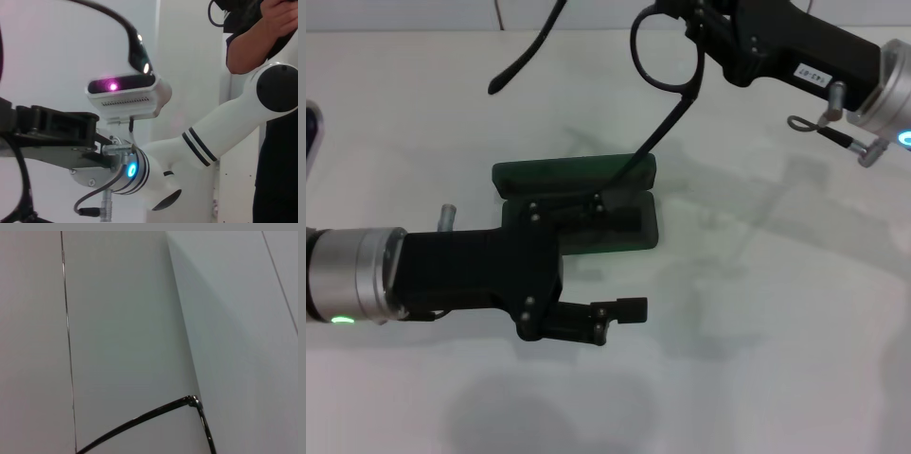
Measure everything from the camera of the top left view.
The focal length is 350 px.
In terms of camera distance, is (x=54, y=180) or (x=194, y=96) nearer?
(x=54, y=180)

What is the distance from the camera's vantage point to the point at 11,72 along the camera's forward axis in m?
0.837

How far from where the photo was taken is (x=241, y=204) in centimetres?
182.3

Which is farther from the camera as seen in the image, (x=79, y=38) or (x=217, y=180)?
(x=217, y=180)

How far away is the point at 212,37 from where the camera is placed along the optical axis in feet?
6.469

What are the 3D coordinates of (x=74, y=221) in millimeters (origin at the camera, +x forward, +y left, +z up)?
(787, 167, -246)

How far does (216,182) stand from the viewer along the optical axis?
5.940ft

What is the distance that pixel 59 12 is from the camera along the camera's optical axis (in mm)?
847

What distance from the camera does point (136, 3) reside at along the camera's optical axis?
32.85 inches

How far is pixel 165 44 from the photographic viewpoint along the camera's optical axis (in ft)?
6.367

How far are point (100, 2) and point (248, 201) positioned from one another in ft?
4.500

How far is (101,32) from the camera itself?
833 millimetres

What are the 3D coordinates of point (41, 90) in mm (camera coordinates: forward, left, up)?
(827, 253, 49)

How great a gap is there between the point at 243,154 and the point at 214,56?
564 millimetres

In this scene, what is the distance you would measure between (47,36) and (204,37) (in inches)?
50.34

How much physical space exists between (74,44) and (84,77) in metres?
0.082

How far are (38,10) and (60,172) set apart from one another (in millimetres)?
393

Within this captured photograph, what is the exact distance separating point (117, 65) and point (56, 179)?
297 millimetres

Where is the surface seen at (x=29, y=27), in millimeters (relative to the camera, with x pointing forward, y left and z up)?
(848, 289, 203)

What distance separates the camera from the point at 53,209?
0.794 meters

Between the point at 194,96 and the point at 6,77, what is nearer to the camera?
the point at 6,77
